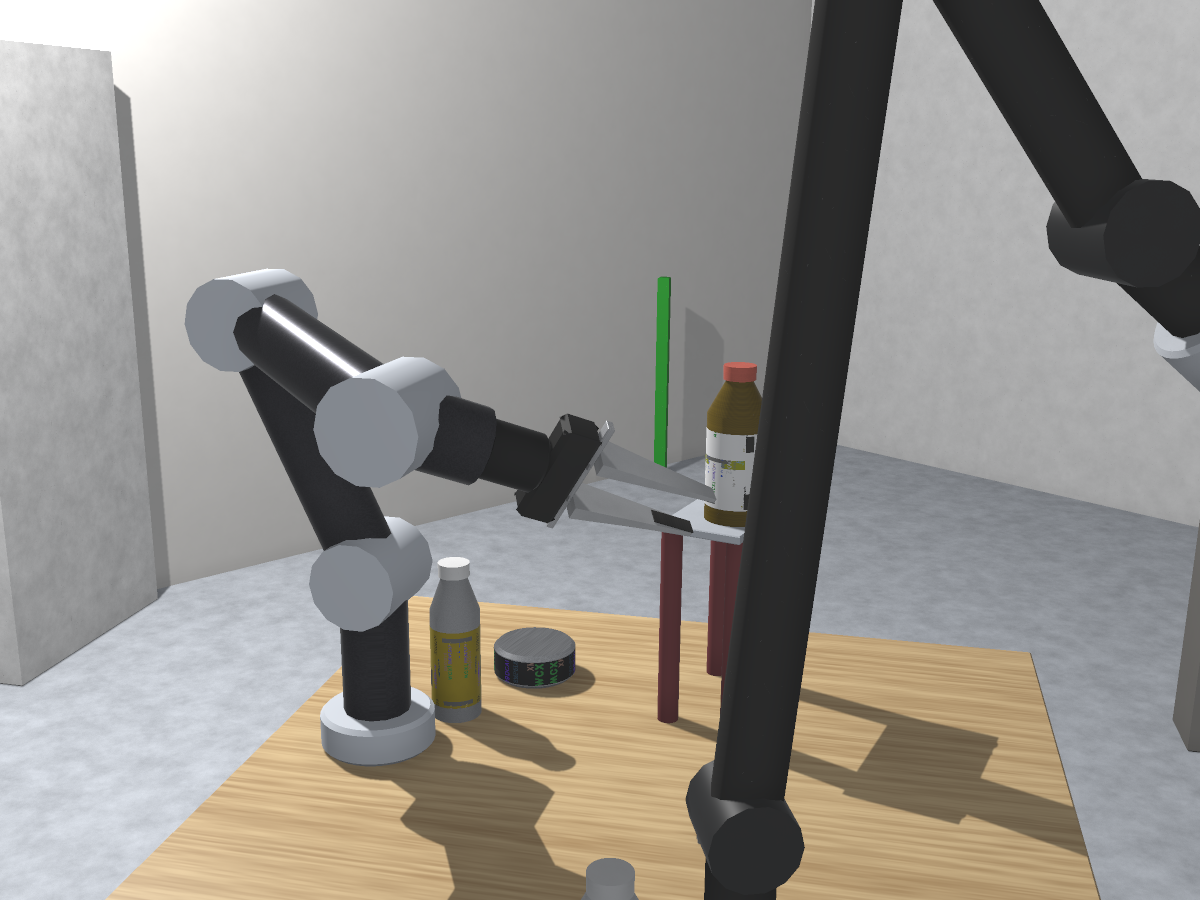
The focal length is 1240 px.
<question>Estimate depth: the can at pixel (534,657). Answer in metres. Answer in JSON.</question>
<answer>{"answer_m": 1.25}</answer>
<question>what depth is the bottle at pixel (455,644) at
Answer in metres. Answer in JSON.</question>
<answer>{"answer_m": 1.17}</answer>
<question>farther from camera: the point at (463,371) or the point at (44,618)? Answer in JSON.</question>
<answer>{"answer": "point at (463,371)"}</answer>
<question>Give me the depth of the point at (794,768). Answer in metres. Answer in JSON.</question>
<answer>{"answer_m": 1.11}</answer>
<question>Quick one: depth of the point at (1075,740)? Answer in metres. Answer in JSON.</question>
<answer>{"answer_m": 2.50}</answer>
